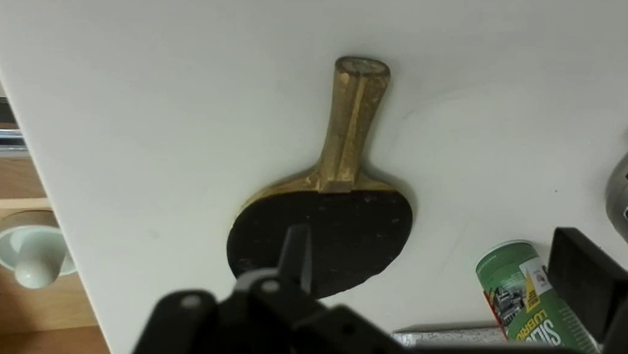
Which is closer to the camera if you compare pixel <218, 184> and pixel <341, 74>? Pixel <341, 74>
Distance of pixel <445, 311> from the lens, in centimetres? 53.1 centimeters
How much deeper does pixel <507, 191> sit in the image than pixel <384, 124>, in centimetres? 8.1 centimeters
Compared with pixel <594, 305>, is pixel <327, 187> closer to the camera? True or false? False
